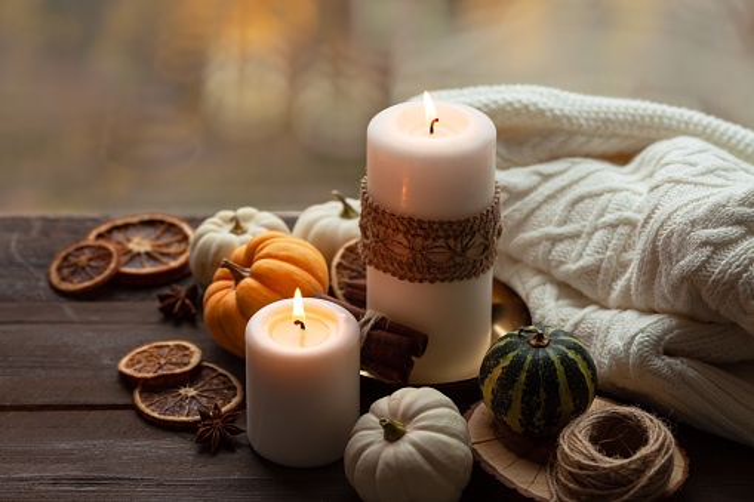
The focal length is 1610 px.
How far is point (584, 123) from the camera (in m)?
0.964
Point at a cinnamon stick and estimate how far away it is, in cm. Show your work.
Location: (387, 345)
Opposite edges: (317, 293), (412, 367)
Apparent span = √((412 − 317)² + (367 − 293)²) = 120 px
Real span ≈ 6.5 cm
Distance = focal length × real span ÷ apparent span = 1610 × 6.5 ÷ 120 = 87.2 cm
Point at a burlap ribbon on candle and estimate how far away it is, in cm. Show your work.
Location: (430, 243)
Opposite edges: (360, 240), (496, 246)
Apparent span = √((496 − 360)² + (246 − 240)²) = 136 px
Real span ≈ 7.2 cm
Distance = focal length × real span ÷ apparent span = 1610 × 7.2 ÷ 136 = 85.2 cm
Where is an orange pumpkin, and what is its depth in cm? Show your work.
Location: (259, 283)
Opposite edges: (206, 325), (311, 245)
Apparent span = √((311 − 206)² + (325 − 245)²) = 132 px
Real span ≈ 7.5 cm
Distance = focal length × real span ÷ apparent span = 1610 × 7.5 ÷ 132 = 91.5 cm
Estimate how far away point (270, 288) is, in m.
0.905
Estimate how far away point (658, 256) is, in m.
0.858
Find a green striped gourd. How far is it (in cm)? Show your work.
Location: (536, 379)
Opposite edges: (480, 385), (596, 373)
Apparent span = √((596 − 480)² + (385 − 373)²) = 117 px
Real span ≈ 5.8 cm
Distance = focal length × real span ÷ apparent span = 1610 × 5.8 ÷ 117 = 79.8 cm
